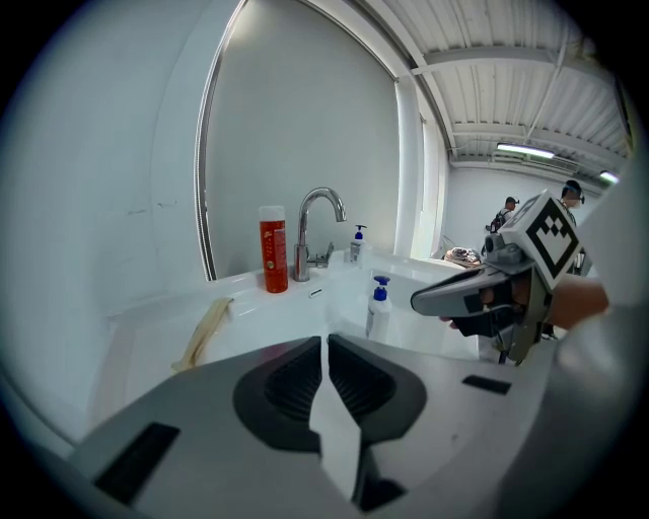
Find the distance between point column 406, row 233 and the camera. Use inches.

57.5 inches

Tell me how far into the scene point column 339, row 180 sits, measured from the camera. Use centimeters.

76.2 centimeters

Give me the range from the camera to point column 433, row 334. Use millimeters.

377 millimeters

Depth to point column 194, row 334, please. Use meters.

0.212 meters

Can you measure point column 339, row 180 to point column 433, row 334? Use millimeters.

794 millimeters

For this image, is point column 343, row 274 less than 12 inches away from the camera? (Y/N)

N

